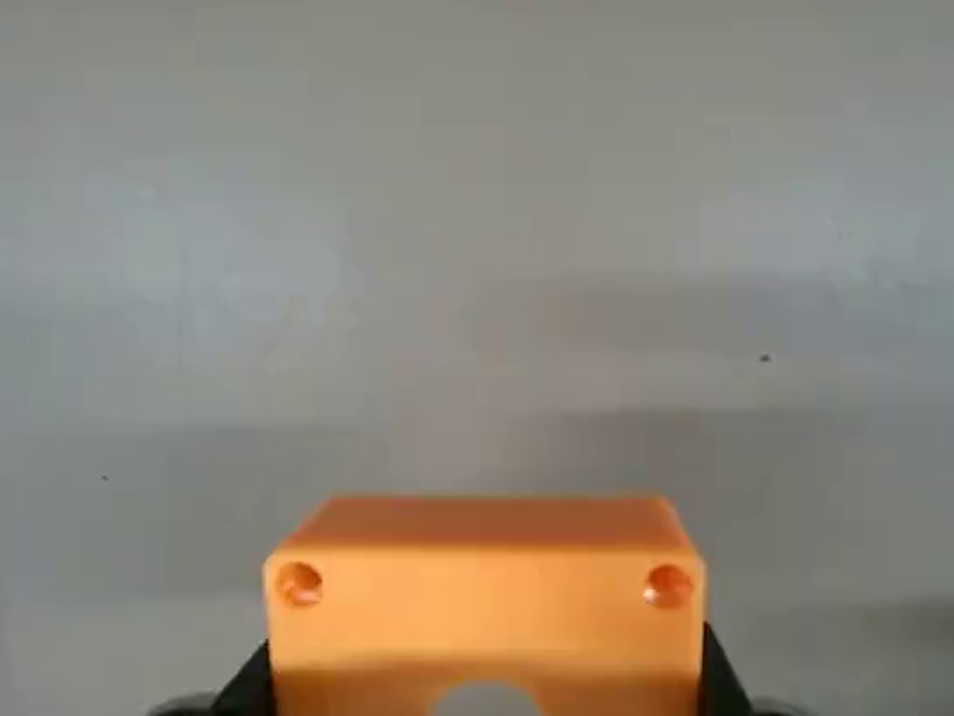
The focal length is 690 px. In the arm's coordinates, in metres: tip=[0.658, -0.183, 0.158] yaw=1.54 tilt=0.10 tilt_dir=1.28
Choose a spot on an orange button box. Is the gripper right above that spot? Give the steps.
Orange button box: at (488, 644)
Spot straight below the gripper: (491, 474)
Offset right in the picture ≈ -0.003 m
Offset up in the picture ≈ 0.017 m, ignoring height (the point only appears below the landing spot because of the viewpoint)
Picture right, in the arm's axes = (cos(yaw), sin(yaw)) = (cos(1.54), sin(1.54)) = (0.031, 1.000)
Picture up, in the arm's axes = (-sin(yaw), cos(yaw)) = (-1.000, 0.031)
Move = offset right × picture right + offset up × picture up = -0.003 × (0.031, 1.000) + 0.017 × (-1.000, 0.031) = (-0.017, -0.002) m
New position = tip + move = (0.658, -0.183) + (-0.017, -0.002) = (0.641, -0.185) m
Length of the move = √((-0.017)² + (-0.002)²) = 0.017 m
Lined up (within 0.02 m)? 0.017 < 0.02, so yes
